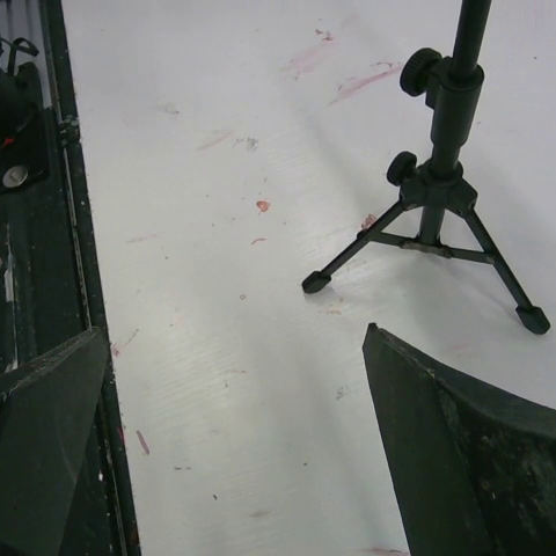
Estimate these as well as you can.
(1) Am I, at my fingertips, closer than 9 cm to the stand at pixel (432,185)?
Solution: No
